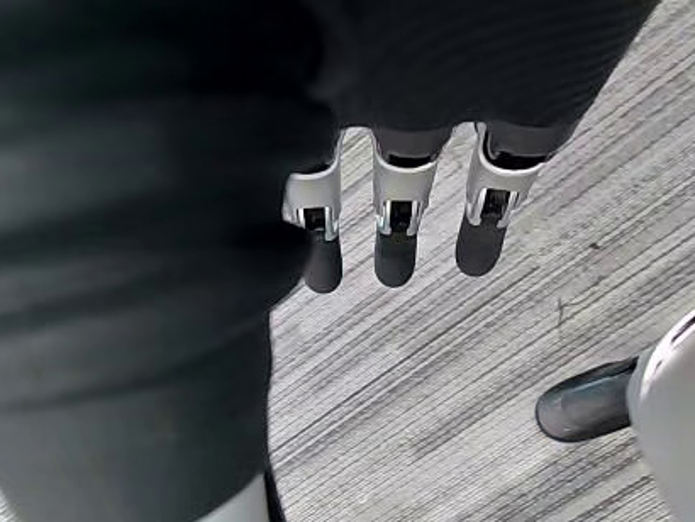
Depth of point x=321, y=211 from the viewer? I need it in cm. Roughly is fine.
16 centimetres
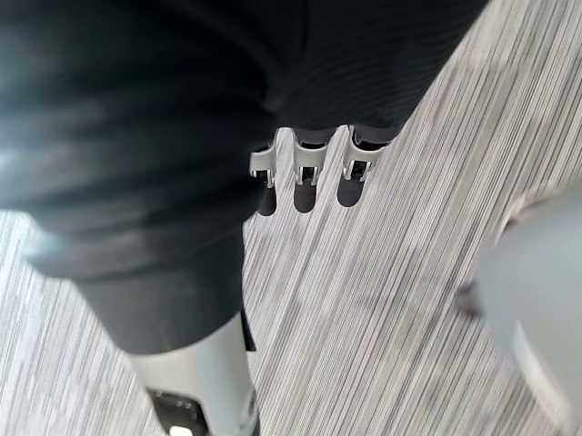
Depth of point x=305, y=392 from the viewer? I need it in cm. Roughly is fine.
62 centimetres
